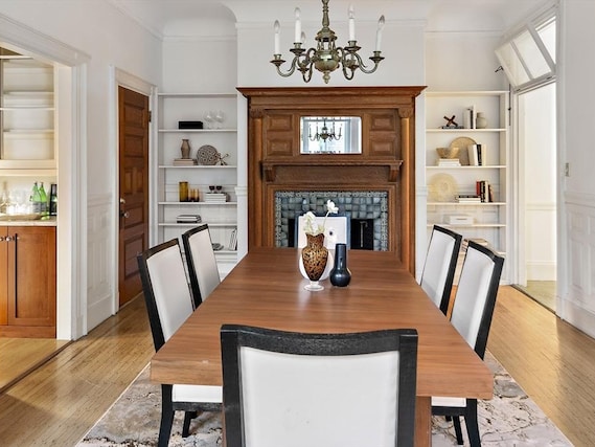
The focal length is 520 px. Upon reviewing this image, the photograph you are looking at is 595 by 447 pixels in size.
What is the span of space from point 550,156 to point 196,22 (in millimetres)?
4367

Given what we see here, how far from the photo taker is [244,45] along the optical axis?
17.6 feet

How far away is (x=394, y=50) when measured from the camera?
526 cm

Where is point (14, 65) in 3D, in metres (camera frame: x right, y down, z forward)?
(-2.34, -1.30, 4.37)

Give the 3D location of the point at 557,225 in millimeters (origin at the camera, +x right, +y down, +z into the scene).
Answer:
(2244, 18, 4457)

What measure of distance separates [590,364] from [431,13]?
378 cm

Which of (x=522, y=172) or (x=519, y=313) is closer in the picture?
(x=519, y=313)

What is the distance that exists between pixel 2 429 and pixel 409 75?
447 centimetres

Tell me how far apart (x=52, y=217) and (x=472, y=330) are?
11.4 feet

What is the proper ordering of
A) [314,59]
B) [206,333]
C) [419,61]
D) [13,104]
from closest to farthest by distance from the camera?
[206,333]
[314,59]
[13,104]
[419,61]

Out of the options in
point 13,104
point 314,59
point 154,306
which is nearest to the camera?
point 154,306

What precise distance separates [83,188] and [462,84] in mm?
4078

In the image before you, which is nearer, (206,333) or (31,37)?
(206,333)

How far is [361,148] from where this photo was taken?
17.4ft

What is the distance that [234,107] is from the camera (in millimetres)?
6014

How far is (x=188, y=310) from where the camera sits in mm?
2354

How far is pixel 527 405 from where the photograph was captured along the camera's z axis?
2.72 m

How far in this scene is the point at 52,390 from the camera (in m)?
2.99

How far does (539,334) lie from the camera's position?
13.1 feet

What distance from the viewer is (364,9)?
5.22 m

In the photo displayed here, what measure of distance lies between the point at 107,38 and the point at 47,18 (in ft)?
3.15

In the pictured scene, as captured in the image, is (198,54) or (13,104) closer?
(13,104)

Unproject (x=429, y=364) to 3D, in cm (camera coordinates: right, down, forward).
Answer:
(34, 37, 136)
